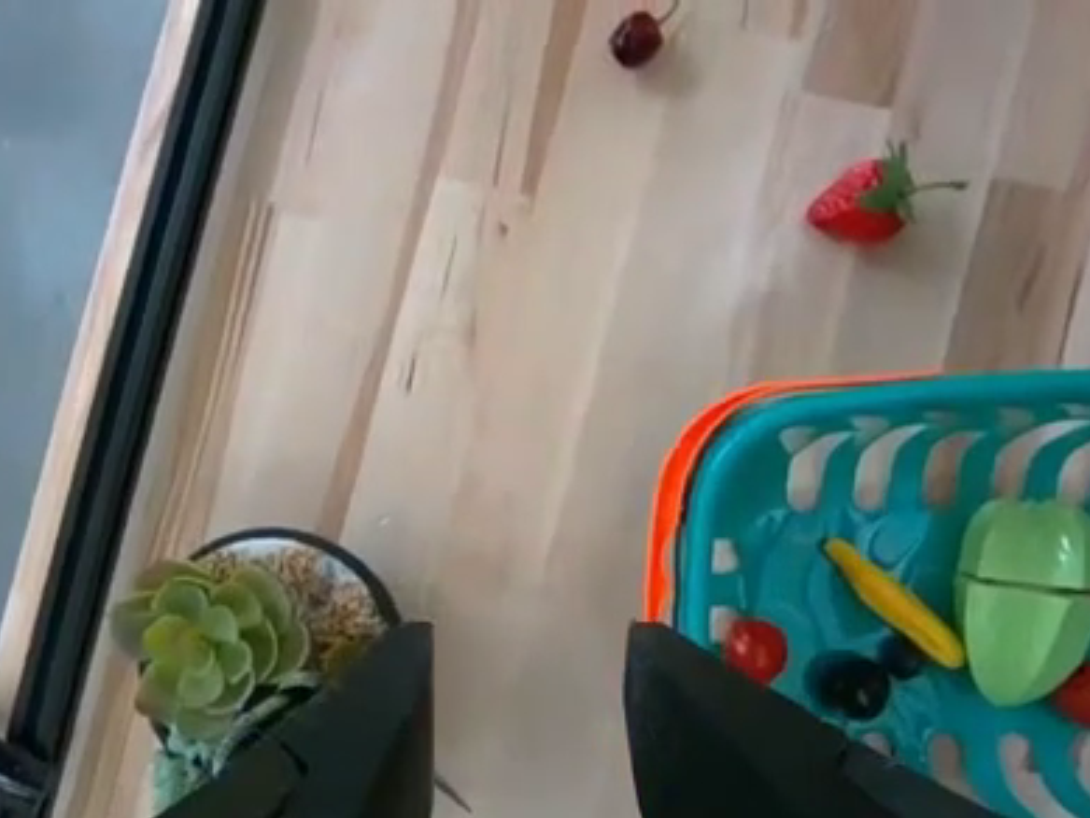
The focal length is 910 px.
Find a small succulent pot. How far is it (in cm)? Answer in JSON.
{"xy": [242, 626], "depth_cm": 31.6}
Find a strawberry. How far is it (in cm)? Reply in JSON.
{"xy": [858, 211], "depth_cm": 35.1}
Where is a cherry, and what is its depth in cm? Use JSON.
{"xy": [634, 43], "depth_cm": 37.2}
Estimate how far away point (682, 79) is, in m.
0.383
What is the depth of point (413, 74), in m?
0.395
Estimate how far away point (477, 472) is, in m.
0.386
